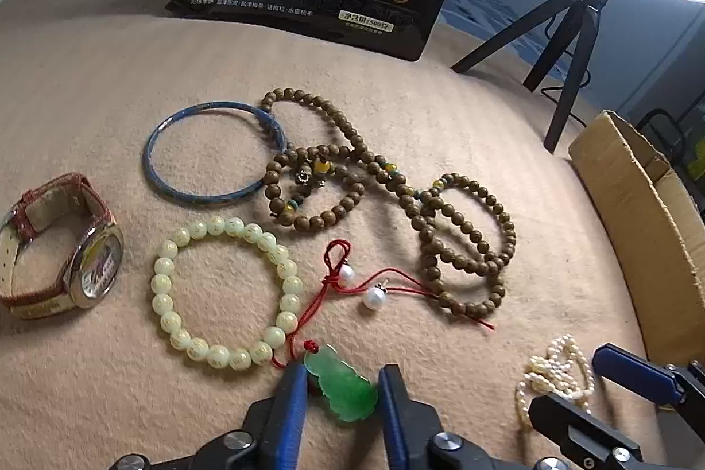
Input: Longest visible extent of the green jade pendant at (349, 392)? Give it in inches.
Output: Measured along its longest side, the green jade pendant at (349, 392) is about 1.2 inches.
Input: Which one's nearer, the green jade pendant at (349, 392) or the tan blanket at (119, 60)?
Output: For the green jade pendant at (349, 392) versus the tan blanket at (119, 60), closer to the camera is the green jade pendant.
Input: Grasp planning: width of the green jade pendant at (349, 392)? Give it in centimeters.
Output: The span of the green jade pendant at (349, 392) from edge to edge is 1.4 centimeters.
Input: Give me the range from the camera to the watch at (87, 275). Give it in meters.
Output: The range from the camera to the watch at (87, 275) is 0.099 meters.
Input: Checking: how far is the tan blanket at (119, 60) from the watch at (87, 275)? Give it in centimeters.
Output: The watch at (87, 275) lies at a distance from the tan blanket at (119, 60) of about 18.0 centimeters.
